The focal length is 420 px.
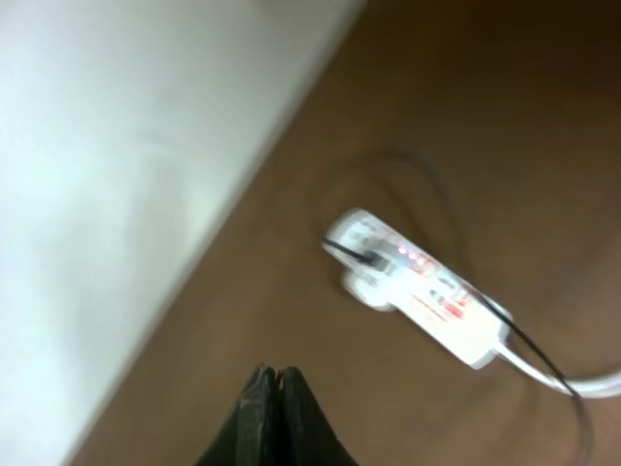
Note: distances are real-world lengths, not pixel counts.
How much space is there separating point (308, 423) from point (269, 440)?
0.038 feet

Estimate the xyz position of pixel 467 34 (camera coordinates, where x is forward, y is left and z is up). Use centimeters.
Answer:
(51.7, -18.8, 24.0)

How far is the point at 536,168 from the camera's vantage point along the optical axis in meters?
0.455

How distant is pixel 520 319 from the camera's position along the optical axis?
43.4 centimetres

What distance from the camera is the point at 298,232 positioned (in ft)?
1.873

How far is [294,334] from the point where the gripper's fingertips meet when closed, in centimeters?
46.1

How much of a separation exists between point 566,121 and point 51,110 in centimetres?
51.7

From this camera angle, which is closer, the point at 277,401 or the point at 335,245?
the point at 277,401

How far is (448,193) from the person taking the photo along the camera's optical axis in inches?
19.33

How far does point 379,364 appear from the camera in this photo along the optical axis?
19.22 inches

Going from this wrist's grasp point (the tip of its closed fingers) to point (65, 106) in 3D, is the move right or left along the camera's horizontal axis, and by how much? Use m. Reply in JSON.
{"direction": "left", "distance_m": 0.233}

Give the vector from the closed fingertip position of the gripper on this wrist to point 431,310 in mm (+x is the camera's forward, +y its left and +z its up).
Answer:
(354, -132, -46)

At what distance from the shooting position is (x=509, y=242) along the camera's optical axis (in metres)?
0.453

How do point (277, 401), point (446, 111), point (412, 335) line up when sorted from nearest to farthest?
1. point (277, 401)
2. point (412, 335)
3. point (446, 111)

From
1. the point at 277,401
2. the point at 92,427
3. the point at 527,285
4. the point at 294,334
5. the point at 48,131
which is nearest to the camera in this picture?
the point at 277,401

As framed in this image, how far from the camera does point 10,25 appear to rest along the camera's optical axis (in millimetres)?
326

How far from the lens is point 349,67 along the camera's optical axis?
584mm

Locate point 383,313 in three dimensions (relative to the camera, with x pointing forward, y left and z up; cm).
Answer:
(49.7, -8.4, -9.4)

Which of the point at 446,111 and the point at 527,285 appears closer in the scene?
the point at 527,285

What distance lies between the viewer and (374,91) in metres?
0.559

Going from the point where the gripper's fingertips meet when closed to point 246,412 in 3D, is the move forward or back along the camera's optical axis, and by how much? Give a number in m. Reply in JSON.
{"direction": "back", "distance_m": 0.026}

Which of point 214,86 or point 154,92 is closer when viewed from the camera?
point 154,92

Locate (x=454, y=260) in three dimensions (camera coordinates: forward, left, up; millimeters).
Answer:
(473, -157, -30)

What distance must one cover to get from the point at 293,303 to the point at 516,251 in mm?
269

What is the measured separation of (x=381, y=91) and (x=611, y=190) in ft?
0.915

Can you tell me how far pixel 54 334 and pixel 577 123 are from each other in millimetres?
672

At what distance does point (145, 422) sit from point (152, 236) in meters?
0.298
